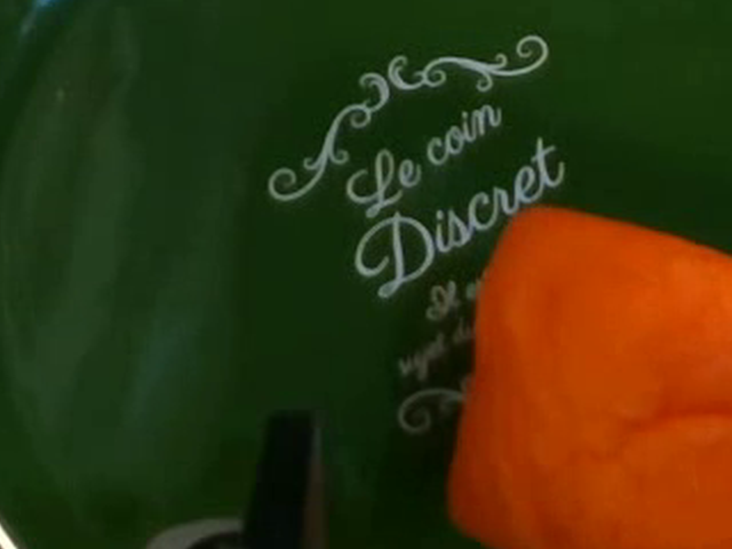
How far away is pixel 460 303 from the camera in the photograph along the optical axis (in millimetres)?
230

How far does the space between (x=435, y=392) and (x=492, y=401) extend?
42 millimetres

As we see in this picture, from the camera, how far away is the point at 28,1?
0.233m

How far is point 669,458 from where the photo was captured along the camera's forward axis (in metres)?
0.174

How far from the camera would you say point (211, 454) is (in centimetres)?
22.7

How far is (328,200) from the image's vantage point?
23.3 centimetres

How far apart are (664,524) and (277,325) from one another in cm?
7.9

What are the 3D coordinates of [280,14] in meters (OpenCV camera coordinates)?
(-0.015, -0.045, 0.238)

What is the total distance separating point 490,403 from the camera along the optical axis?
0.614ft

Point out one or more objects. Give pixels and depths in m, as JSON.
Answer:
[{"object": "block", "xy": [689, 435], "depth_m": 0.174}]

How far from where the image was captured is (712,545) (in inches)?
6.85

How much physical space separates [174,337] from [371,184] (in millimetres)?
42

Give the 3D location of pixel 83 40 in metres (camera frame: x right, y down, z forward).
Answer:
(-0.048, -0.040, 0.235)

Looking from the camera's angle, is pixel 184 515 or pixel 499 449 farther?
pixel 184 515

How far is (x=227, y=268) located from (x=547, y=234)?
6.7 centimetres

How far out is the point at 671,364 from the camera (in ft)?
0.571

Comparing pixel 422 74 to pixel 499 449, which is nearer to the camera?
pixel 499 449

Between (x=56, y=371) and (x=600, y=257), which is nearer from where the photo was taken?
(x=600, y=257)
